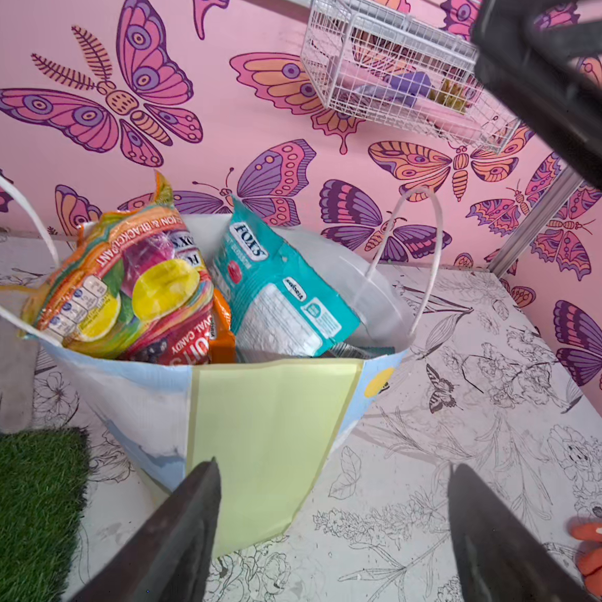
est. distance the teal packet at (291, 316) to the bag at (271, 415): 60 mm
required jaw opening for the teal packet at (291, 316): 72 mm
the teal packet at (291, 316) depth from viewpoint: 234 mm
